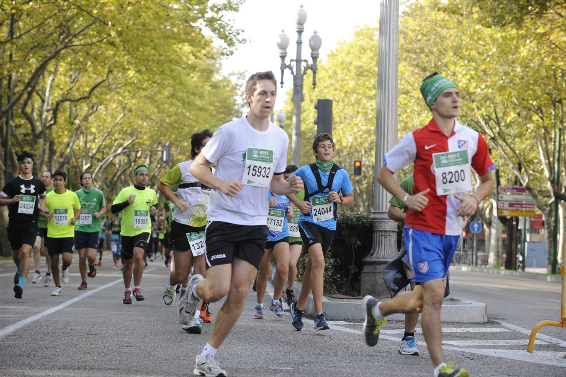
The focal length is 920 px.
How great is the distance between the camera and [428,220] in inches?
235

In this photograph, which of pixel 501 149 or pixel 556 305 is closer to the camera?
pixel 556 305

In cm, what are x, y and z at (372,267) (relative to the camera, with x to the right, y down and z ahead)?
(123, 107, 1251)

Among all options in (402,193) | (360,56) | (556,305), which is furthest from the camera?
(360,56)

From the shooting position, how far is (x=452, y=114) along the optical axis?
609 centimetres

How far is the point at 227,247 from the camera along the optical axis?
626 centimetres

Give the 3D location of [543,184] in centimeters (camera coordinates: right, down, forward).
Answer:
(1251, -19, 4406)

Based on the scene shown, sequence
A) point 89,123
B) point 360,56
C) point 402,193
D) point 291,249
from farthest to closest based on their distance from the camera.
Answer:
point 360,56 > point 89,123 > point 291,249 > point 402,193

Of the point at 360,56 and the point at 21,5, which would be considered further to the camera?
the point at 360,56

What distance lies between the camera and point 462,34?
111ft

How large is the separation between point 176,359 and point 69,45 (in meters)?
20.7

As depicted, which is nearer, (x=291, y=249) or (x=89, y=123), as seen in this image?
(x=291, y=249)

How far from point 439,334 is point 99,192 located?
1075 centimetres

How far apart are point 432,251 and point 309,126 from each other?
56420mm

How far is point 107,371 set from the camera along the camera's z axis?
20.5 feet

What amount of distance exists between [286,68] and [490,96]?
855 cm

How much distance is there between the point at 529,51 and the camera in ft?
91.8

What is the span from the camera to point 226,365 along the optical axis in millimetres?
6707

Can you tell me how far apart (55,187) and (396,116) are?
18.9ft

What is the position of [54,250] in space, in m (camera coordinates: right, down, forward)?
(-3.58, 0.97, 14.38)

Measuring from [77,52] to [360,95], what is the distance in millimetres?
25047

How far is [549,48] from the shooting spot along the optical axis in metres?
27.0

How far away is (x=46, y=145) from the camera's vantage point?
32.7 m
